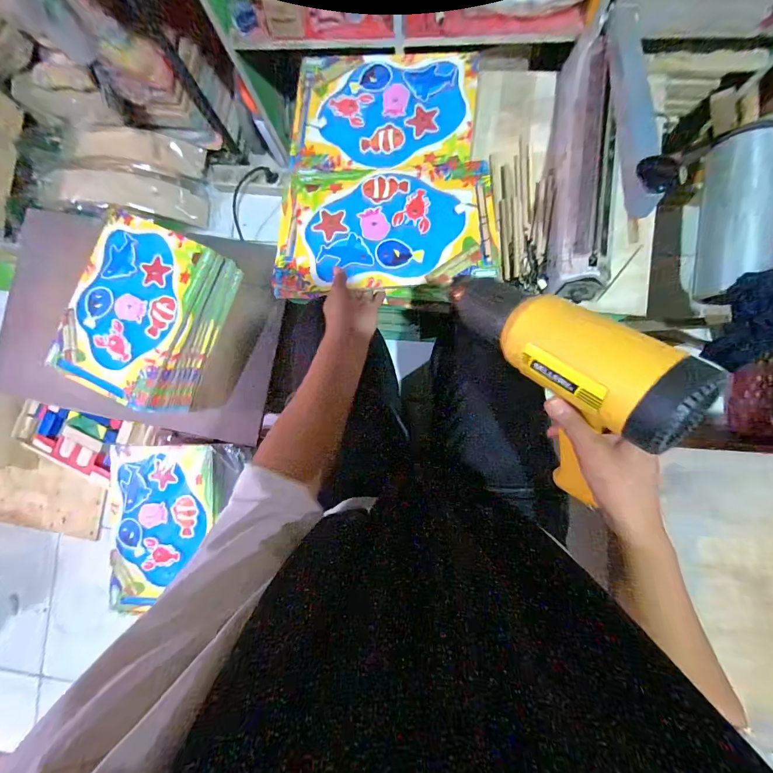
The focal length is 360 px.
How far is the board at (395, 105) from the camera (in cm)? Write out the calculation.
Opposite edges: (293, 116), (474, 111)
Real size ≈ 30.4 cm
Apparent size = √((474 − 293)² + (116 − 111)²) = 181 px
Depth = focal length × real size ÷ apparent size = 360 × 30.4 ÷ 181 = 60.5 cm
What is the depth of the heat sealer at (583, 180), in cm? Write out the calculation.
Opposite edges: (589, 27), (588, 301)
Real size ≈ 41.4 cm
Apparent size = √((589 − 588)² + (301 − 27)²) = 274 px
Depth = focal length × real size ÷ apparent size = 360 × 41.4 ÷ 274 = 54.4 cm
